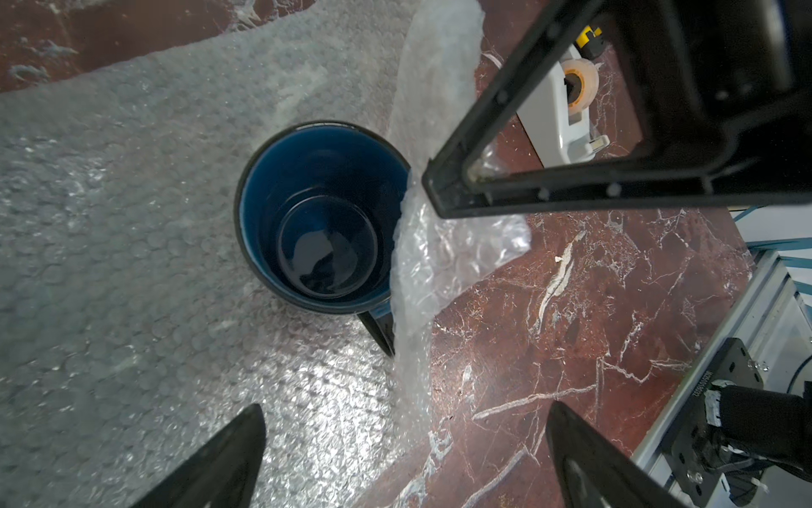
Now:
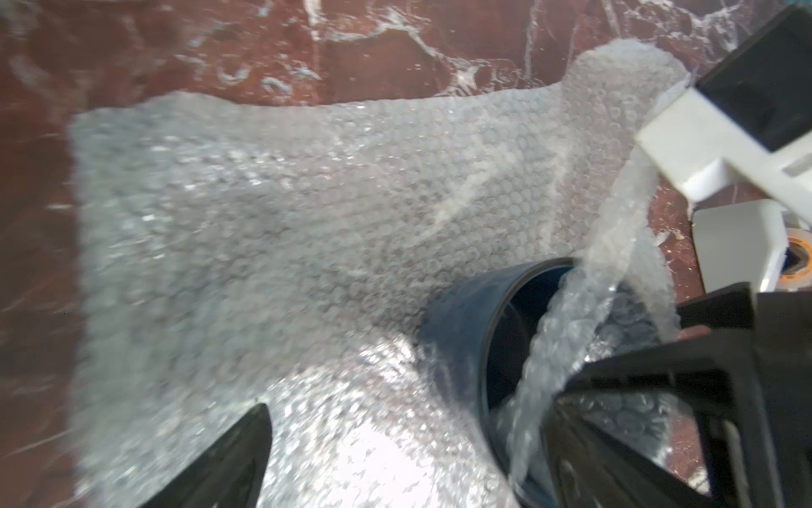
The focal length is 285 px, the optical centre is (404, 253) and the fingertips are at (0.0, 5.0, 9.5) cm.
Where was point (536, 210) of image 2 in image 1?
[354, 116]
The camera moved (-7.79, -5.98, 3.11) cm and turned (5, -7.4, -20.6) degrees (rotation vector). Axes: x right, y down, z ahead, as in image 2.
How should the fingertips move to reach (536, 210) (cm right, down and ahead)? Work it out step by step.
Same point in image 1: (354, 116)
Lens distortion: small
With the camera's turn undone = (354, 116) rotated by (-5, 7.4, 20.6) degrees = (436, 143)
Parallax in x = 436 − 536 = -100 px
Pixels from centre = 436 − 404 = 32 px
Depth = (focal length × move right − pixels from centre × move ahead) / parallax = (285 × (-7.79) − 32 × 3.11) / (-100) = (-2220.15 − 99.52) / (-100) = -2319.67 / (-100) = 23.2 cm
Right of the camera ≈ 10.8 cm
Down from the camera ≈ -3.3 cm
From the fingertips = (right, down, depth) − fingertips = (10.8, -3.3, 23.2) − (0.0, 5.0, 9.5) = (10.8, -8.3, 13.7) cm
Between the fingers? no
